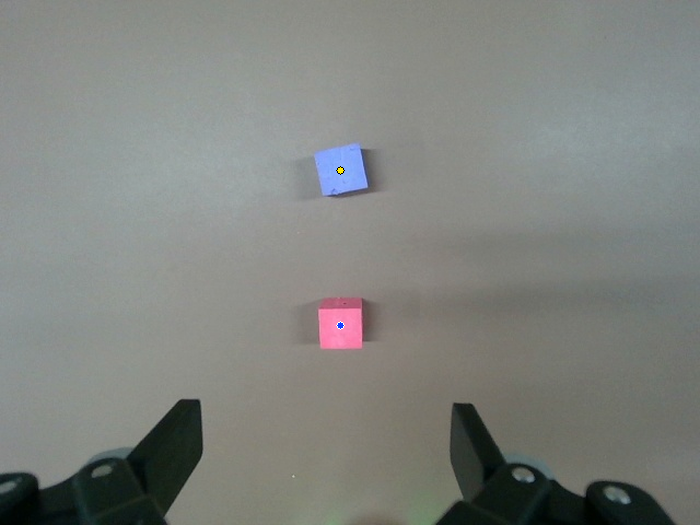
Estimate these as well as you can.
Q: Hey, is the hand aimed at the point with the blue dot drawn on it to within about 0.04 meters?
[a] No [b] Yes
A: a
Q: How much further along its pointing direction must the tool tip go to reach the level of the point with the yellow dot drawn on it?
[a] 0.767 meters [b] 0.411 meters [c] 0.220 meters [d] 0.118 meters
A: b
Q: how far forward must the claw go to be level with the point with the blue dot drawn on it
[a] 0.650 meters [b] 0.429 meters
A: b
